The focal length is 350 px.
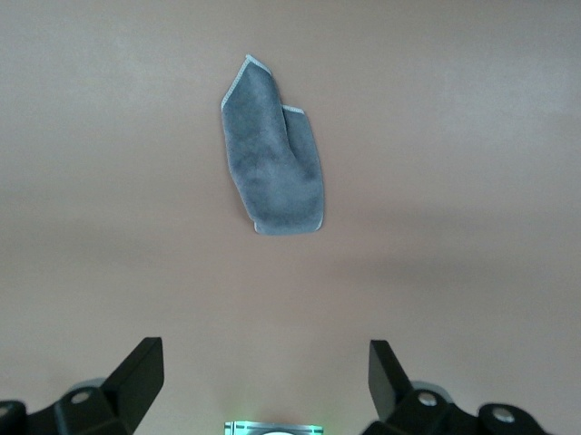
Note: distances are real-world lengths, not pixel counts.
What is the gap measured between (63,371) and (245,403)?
1.127ft

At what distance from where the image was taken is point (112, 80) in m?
0.524

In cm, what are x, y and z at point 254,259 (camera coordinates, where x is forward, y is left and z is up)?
(59.7, 6.5, -6.9)

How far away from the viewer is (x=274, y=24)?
509mm

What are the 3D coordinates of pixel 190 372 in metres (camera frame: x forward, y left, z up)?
(0.648, 0.190, -0.286)

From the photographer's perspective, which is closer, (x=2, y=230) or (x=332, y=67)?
(x=332, y=67)

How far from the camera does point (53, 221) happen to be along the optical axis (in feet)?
1.888

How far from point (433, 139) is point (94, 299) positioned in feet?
2.069

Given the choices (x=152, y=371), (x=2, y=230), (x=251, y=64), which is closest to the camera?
(x=152, y=371)

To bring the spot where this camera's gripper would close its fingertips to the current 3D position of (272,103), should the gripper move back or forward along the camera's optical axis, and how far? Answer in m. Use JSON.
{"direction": "forward", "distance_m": 0.364}

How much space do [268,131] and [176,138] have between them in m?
0.145

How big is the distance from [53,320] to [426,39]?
0.775 m

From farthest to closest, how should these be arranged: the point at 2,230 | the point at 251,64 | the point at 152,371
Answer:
1. the point at 2,230
2. the point at 251,64
3. the point at 152,371

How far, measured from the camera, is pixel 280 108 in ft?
1.749

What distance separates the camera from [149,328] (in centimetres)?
62.5

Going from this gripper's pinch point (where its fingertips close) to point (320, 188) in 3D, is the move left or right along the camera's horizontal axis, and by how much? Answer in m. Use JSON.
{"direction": "right", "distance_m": 0.056}

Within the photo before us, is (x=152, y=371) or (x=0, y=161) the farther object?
(x=0, y=161)

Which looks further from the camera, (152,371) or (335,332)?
(335,332)

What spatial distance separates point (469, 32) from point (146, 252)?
61.3cm

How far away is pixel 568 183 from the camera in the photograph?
1.876 feet

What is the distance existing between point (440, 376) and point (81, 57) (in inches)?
31.92

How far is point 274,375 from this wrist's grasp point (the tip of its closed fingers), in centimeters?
54.0

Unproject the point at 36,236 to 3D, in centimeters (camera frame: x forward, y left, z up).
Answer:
(58.1, 42.8, -2.9)

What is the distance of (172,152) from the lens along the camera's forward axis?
552 millimetres

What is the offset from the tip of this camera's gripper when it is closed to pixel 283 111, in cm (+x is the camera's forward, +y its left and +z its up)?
(37.4, 0.3, 22.5)

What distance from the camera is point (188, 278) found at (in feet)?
1.978

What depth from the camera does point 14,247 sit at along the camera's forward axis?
1.919ft
